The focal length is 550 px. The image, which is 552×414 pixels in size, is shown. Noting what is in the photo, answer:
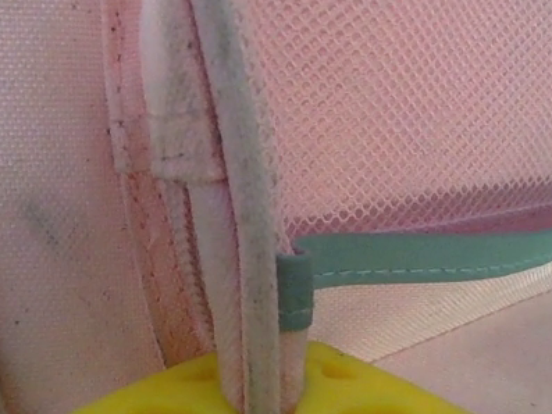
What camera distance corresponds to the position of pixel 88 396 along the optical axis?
0.096 metres

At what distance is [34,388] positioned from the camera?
93mm

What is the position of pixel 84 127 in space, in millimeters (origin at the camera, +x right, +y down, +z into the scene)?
(-30, -12, 84)

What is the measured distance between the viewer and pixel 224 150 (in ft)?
0.224

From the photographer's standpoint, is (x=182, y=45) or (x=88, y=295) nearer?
(x=182, y=45)

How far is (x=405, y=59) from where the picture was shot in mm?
101

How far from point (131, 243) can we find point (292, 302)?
3.1cm

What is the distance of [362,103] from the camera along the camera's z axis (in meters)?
0.099

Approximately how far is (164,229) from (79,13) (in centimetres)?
3.6

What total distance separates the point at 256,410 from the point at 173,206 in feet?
0.097

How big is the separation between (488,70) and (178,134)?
73 mm

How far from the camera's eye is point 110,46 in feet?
0.266

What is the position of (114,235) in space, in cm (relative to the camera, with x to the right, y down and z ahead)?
(-2.7, 0.5, 9.0)

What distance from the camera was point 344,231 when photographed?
4.09 inches

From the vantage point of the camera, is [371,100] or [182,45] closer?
[182,45]

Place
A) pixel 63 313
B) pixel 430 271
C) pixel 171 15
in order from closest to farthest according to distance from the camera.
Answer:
1. pixel 171 15
2. pixel 63 313
3. pixel 430 271

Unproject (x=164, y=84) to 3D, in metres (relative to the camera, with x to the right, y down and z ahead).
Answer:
(-0.014, -0.016, 0.070)

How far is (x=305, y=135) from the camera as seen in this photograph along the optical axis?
0.310 feet

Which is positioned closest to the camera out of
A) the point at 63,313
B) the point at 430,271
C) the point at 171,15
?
the point at 171,15

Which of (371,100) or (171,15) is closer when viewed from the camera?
(171,15)

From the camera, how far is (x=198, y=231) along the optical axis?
73 millimetres

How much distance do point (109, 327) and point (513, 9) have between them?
0.332 feet

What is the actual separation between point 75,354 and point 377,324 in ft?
0.191
